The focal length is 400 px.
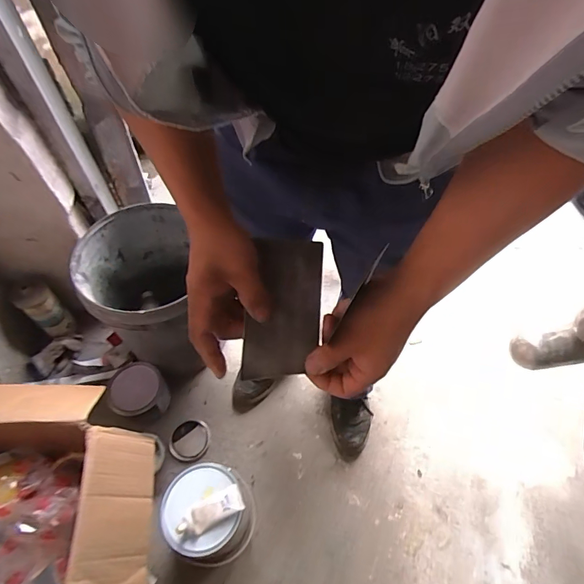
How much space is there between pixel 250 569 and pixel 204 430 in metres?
0.321

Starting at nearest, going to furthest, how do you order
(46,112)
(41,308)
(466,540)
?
(46,112) → (466,540) → (41,308)

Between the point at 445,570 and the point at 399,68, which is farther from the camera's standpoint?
the point at 445,570

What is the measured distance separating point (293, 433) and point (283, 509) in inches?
6.75

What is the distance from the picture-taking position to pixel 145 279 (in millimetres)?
1130

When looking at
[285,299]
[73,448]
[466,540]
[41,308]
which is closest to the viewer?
[285,299]

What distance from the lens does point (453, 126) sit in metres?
0.256

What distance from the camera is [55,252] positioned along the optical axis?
40.76 inches

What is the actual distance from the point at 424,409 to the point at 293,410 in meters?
0.352

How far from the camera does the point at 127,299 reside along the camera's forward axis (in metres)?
1.105

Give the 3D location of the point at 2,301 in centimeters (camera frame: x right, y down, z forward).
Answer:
(-75.2, 2.4, 104.2)

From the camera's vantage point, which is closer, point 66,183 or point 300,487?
point 66,183

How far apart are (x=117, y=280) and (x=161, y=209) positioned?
236mm

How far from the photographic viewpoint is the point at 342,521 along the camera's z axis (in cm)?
92.3

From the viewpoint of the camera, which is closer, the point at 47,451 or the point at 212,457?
the point at 47,451

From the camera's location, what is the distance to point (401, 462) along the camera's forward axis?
991mm

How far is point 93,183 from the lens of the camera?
0.925 meters

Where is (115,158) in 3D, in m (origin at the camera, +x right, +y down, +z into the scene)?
(-0.439, -0.333, 0.985)

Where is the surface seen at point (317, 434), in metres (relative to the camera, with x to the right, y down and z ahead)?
(0.066, 0.362, 1.033)

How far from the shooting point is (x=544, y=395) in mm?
1061

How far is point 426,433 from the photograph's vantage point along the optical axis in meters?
1.040

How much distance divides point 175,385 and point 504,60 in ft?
3.363
